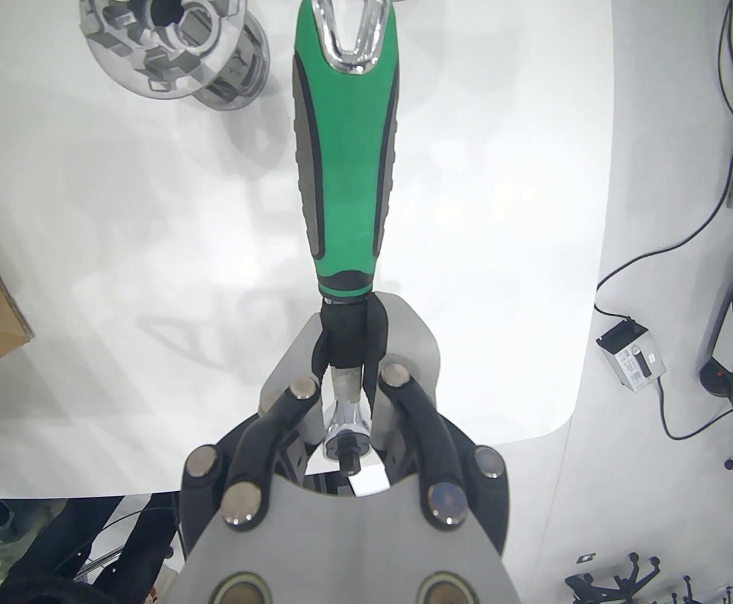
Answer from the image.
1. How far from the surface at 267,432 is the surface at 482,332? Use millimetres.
165 millimeters
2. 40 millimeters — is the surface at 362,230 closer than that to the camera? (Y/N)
N
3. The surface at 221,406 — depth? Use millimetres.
226 millimeters
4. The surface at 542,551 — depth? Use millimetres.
1298 millimeters
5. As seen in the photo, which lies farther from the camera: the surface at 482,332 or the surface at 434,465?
the surface at 482,332
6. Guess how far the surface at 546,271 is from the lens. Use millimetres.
172 millimeters
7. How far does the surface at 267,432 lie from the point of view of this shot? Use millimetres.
71 millimeters
